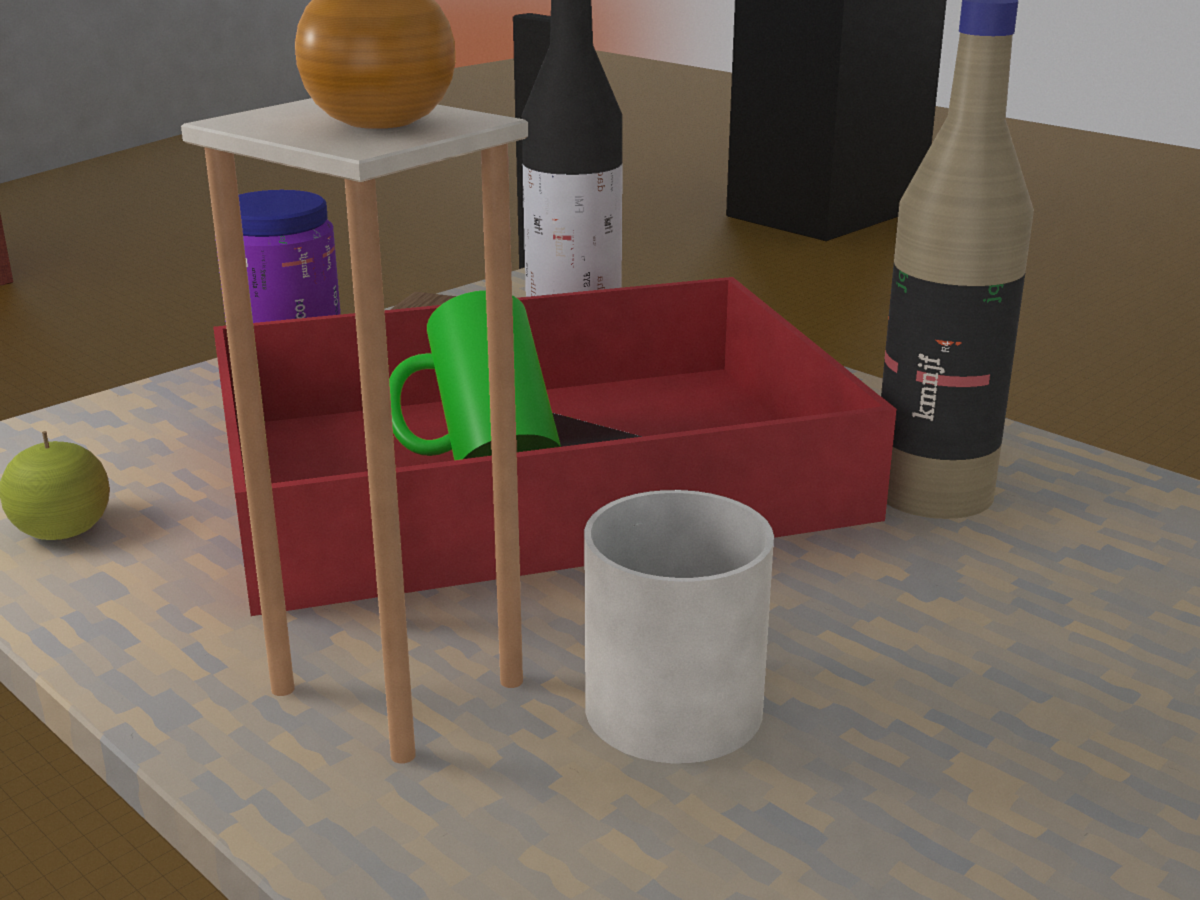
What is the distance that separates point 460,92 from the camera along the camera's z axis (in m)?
5.896

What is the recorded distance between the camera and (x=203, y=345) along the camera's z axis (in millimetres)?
3148

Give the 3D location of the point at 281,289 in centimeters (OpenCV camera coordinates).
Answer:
(-23.1, -11.6, 99.5)

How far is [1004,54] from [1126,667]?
0.335m

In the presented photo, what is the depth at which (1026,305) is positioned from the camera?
11.160ft

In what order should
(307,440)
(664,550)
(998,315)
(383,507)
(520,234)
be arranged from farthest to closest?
1. (520,234)
2. (307,440)
3. (998,315)
4. (664,550)
5. (383,507)

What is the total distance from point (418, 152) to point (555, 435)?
335mm

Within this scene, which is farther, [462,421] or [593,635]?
[462,421]

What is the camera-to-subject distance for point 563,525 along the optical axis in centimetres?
77.6

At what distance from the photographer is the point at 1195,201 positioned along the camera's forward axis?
429.0cm

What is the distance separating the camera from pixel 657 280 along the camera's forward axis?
11.739 ft

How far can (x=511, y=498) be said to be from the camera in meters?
0.638

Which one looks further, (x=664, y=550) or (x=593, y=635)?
(x=664, y=550)

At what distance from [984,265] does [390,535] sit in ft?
1.277

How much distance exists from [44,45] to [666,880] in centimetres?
464.0

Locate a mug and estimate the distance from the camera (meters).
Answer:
(470, 382), 0.838 meters

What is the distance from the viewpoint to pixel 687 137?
510.6cm

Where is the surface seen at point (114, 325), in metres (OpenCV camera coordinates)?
(-1.158, -0.297, 3.268)
